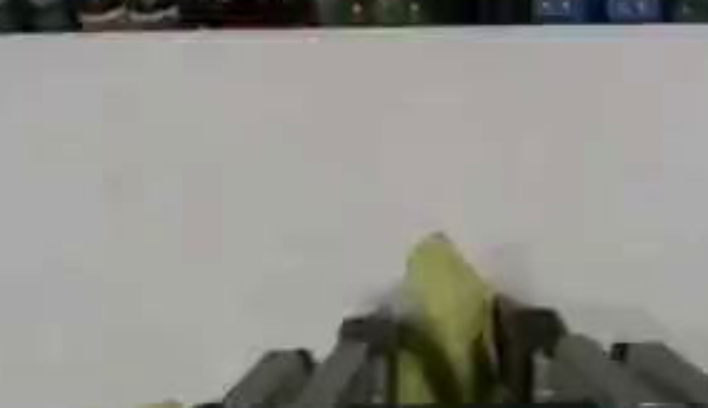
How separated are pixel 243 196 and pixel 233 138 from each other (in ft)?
0.090

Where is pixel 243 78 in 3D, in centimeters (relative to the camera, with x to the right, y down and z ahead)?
(-3.8, -4.4, 29.2)

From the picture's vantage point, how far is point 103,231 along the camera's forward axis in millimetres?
248

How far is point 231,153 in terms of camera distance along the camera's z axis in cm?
26.3

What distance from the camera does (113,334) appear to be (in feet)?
0.723

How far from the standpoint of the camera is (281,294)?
221 millimetres

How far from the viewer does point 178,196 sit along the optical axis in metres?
0.253

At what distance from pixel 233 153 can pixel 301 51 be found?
2.22 inches

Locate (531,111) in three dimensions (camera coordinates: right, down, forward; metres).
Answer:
(0.057, -0.029, 0.260)

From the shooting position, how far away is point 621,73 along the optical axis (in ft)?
0.869

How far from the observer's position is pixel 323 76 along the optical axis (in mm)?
287

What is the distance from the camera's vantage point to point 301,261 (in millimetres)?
227

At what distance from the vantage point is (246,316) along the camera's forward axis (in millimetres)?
217

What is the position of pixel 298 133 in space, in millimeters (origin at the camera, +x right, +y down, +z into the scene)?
(-17, -22, 266)
